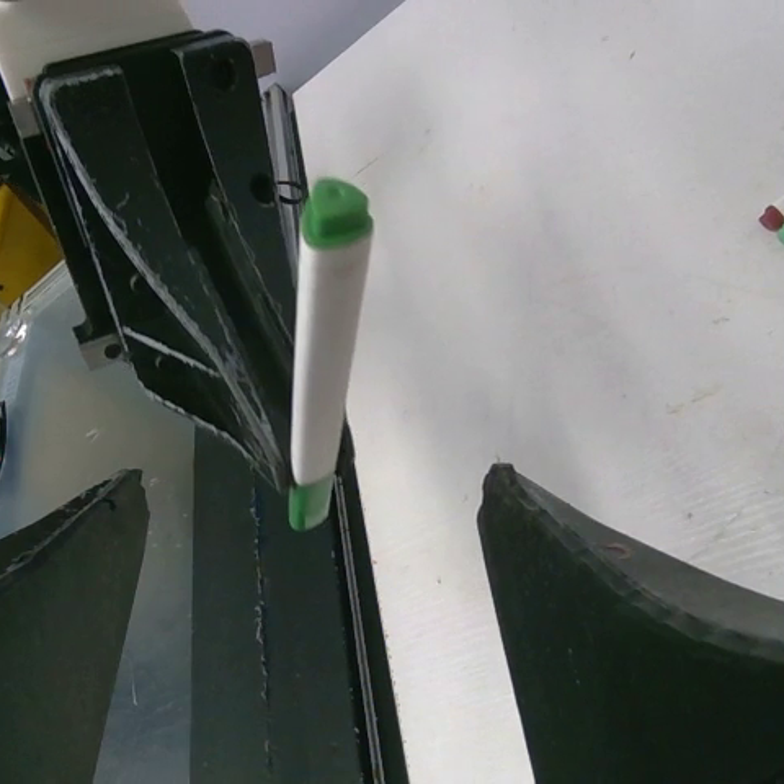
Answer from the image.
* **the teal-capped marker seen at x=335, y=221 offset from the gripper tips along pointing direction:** 0.02 metres
